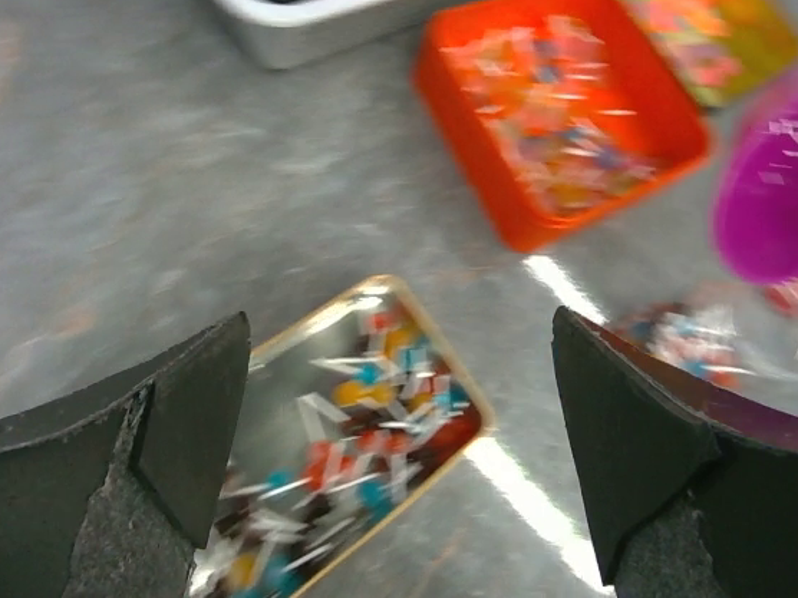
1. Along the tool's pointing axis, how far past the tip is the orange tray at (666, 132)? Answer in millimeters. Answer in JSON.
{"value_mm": 294}
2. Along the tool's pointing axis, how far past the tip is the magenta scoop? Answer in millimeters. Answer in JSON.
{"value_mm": 47}
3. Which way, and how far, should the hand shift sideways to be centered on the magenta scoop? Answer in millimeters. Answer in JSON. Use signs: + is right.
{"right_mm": 126}
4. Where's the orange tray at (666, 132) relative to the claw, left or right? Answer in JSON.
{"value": "right"}
